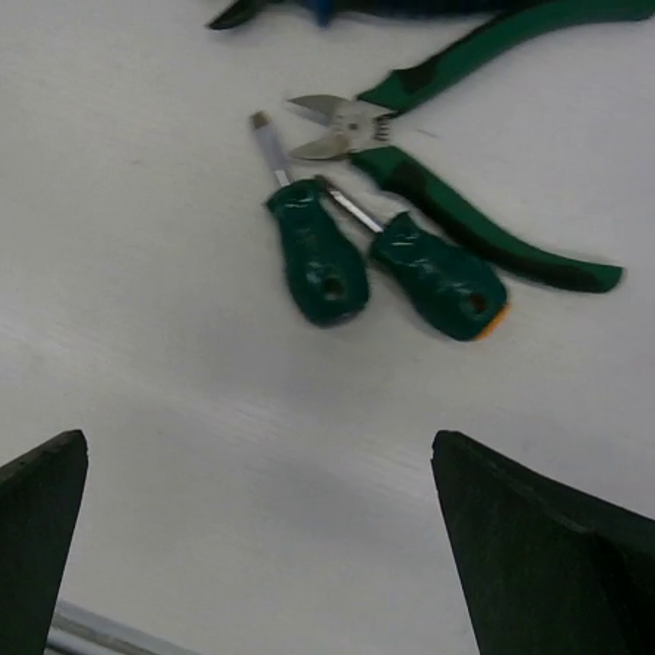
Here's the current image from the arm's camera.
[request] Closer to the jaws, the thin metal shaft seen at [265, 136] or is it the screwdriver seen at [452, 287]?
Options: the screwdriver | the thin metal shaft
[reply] the screwdriver
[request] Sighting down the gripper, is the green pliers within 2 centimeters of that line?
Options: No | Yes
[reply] No
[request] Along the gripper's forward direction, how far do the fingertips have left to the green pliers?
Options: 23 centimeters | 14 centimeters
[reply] 14 centimeters
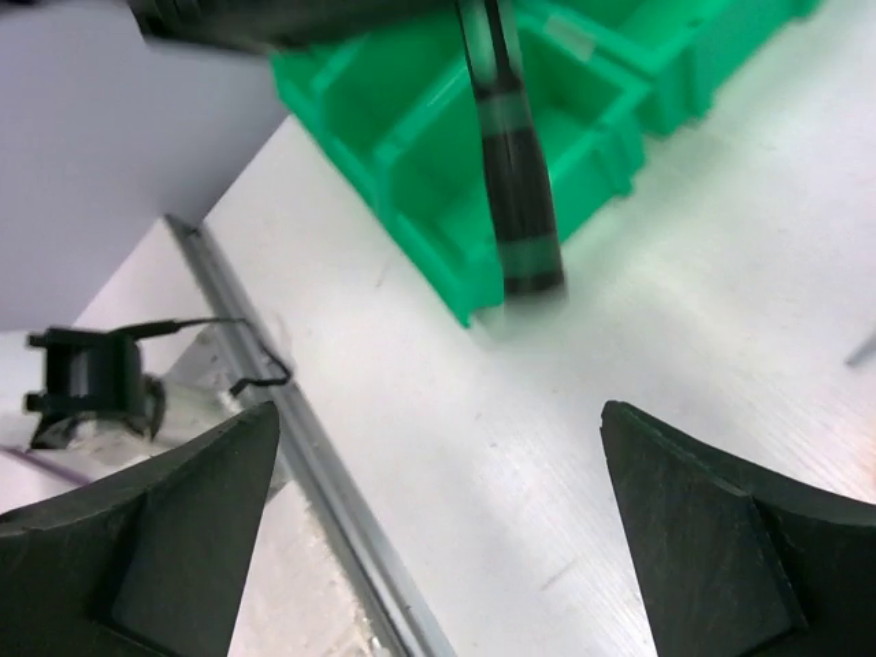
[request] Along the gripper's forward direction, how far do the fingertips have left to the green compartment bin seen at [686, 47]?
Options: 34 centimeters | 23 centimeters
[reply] 23 centimeters
